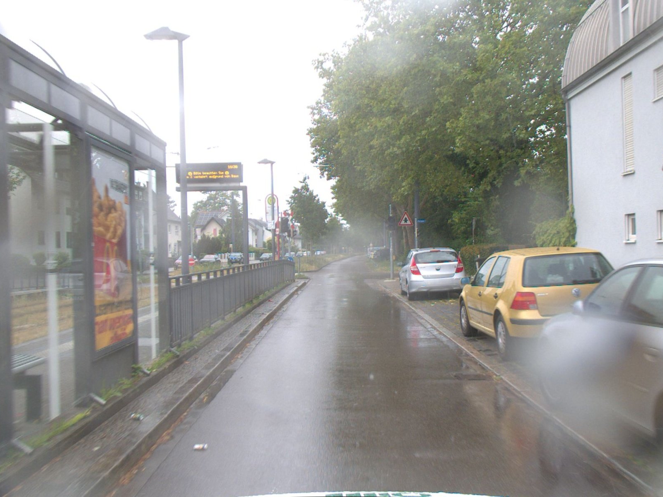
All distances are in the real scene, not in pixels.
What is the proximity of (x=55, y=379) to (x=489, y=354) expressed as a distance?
6438 mm

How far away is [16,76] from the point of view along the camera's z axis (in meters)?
4.46

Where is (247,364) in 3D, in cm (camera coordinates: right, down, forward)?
(-116, 152, 923)

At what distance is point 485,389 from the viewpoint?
828 cm

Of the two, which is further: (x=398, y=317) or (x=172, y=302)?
(x=398, y=317)

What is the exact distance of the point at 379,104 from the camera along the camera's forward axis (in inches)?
1043

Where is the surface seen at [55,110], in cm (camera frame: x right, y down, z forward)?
(-205, -98, 500)

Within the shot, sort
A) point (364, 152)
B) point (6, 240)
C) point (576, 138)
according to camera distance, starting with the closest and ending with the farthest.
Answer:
point (6, 240), point (576, 138), point (364, 152)

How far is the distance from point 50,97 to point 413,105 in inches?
947

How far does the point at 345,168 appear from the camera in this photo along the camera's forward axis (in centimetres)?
5675

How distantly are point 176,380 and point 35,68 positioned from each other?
3.96 m

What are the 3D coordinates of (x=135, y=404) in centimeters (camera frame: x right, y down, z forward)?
(-183, 139, 631)

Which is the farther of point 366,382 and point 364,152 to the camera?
point 364,152

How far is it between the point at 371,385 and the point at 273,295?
42.4 ft

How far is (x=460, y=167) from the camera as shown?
106ft

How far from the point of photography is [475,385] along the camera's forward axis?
8459 millimetres

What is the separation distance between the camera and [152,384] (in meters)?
7.06

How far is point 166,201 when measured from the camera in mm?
8362

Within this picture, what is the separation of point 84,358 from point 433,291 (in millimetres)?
14570

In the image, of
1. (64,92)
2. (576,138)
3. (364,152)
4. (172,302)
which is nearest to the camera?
(64,92)

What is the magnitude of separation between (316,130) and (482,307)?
150 feet

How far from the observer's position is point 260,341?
11.6 m

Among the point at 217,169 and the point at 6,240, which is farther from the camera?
the point at 217,169
